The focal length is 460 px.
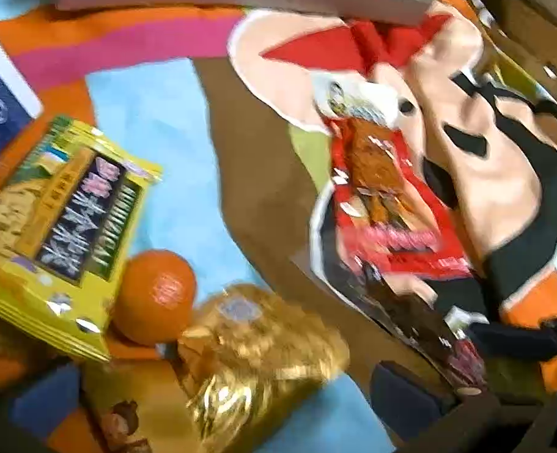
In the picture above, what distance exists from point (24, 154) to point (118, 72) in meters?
0.082

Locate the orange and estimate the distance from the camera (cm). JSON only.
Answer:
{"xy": [158, 297], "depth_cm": 15.0}

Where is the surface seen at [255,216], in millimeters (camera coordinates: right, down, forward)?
(-12, -5, 234)

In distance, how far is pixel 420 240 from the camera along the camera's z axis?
27.3 cm

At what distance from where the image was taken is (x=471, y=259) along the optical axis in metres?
0.266

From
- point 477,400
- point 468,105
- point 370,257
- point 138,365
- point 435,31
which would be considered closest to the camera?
point 477,400

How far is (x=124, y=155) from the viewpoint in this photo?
0.188 metres

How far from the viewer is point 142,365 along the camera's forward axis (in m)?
0.137

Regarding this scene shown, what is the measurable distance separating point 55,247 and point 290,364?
8.8 cm

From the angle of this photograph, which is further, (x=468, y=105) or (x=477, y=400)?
(x=468, y=105)

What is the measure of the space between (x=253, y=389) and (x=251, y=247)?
0.089 m

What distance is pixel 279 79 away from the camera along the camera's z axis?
282mm

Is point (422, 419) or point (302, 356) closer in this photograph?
point (422, 419)

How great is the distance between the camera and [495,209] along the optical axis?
0.284 m

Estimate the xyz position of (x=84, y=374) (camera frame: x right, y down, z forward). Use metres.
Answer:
(-0.060, 0.046, 0.127)

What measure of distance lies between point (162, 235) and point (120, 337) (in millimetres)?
57

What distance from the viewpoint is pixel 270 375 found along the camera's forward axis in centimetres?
14.8

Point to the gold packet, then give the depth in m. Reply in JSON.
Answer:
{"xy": [248, 369], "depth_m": 0.146}

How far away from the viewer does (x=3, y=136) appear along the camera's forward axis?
14.8cm
